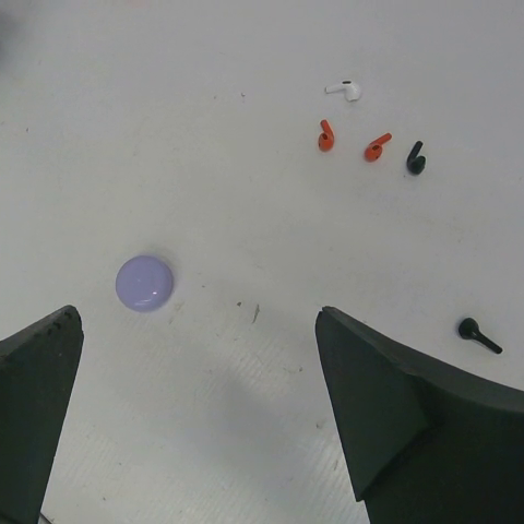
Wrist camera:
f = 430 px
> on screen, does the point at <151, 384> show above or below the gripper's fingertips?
Below
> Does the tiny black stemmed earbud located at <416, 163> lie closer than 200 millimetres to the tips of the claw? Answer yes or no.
No
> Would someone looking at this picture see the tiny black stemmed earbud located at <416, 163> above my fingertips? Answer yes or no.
Yes
